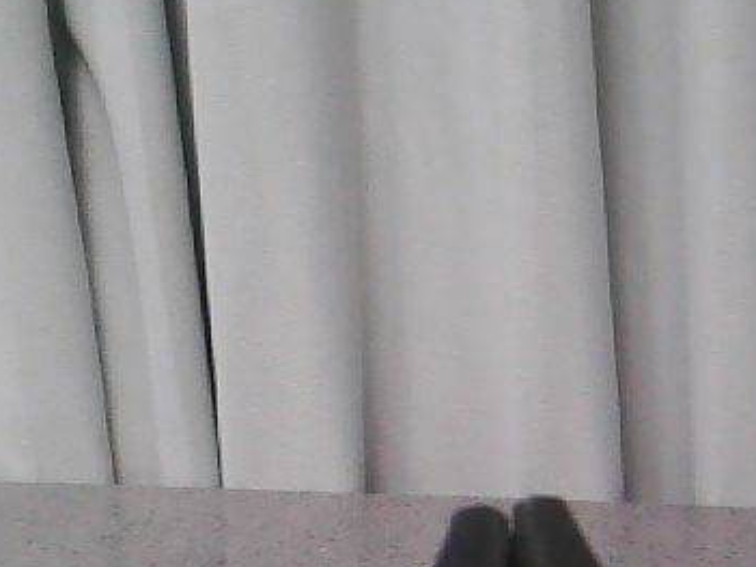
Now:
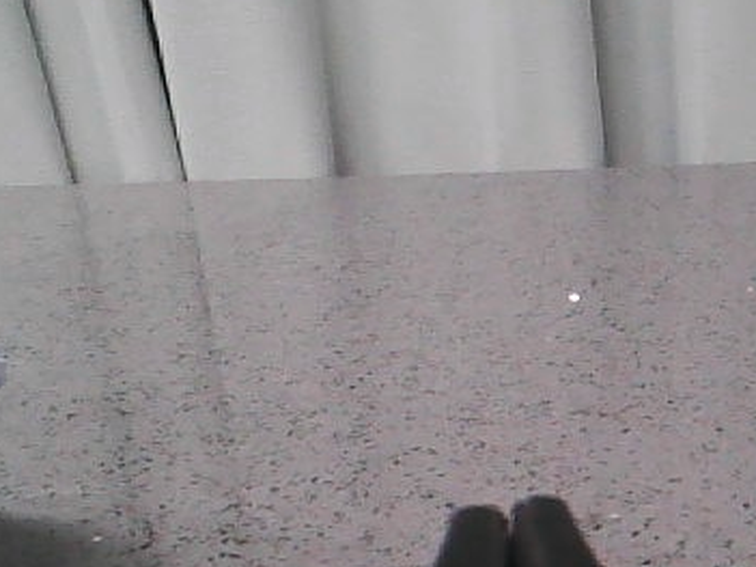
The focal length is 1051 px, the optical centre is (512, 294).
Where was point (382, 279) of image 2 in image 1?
out of view
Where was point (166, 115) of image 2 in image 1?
[212, 425]
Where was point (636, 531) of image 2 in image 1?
out of view
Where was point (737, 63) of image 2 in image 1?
[751, 415]
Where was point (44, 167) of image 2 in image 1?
[90, 466]
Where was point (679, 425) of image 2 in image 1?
out of view
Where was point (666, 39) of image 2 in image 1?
[685, 387]
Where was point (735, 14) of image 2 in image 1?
[749, 370]
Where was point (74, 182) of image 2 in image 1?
[115, 481]
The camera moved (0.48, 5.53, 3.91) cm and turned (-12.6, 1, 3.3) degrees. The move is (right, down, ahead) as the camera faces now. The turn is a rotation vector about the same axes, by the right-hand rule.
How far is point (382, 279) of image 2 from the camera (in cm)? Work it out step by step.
Same point in image 1: out of view, so can't triangulate
Depth by eye ≈ 47.9 cm
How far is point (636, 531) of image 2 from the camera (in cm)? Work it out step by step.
Same point in image 1: out of view, so can't triangulate
Depth by eye ≈ 28.4 cm
